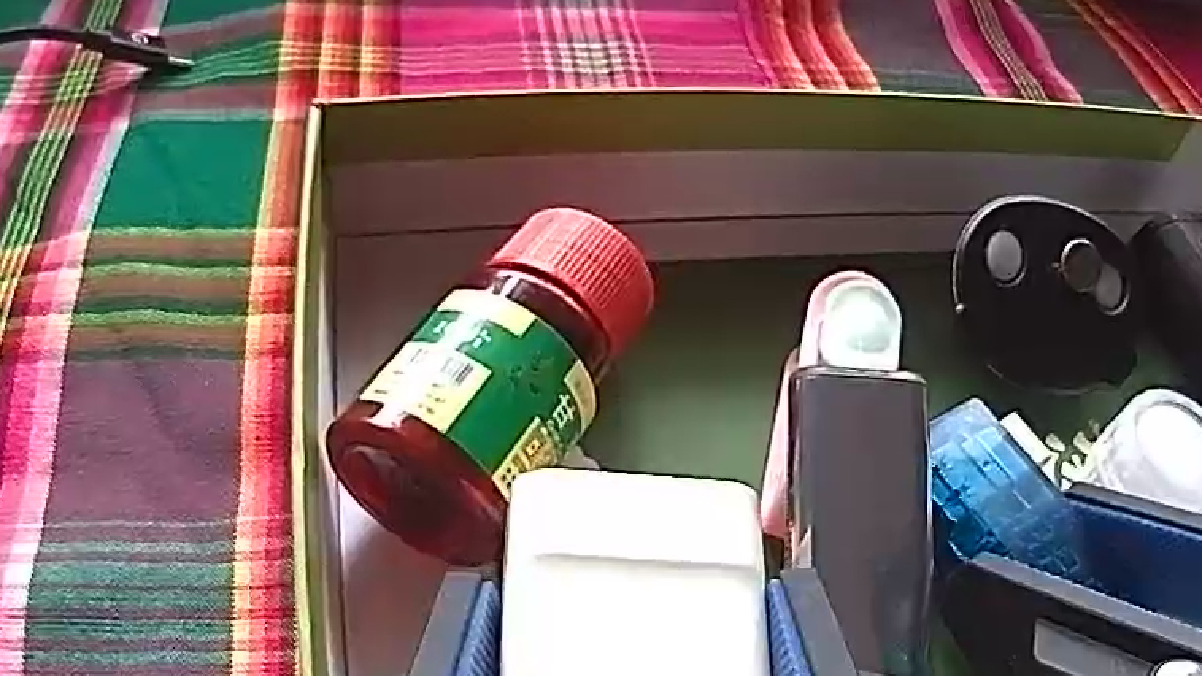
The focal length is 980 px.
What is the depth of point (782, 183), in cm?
19.8
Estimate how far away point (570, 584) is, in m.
0.113
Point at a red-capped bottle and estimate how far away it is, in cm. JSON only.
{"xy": [481, 397], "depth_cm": 13.6}
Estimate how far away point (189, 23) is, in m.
0.234
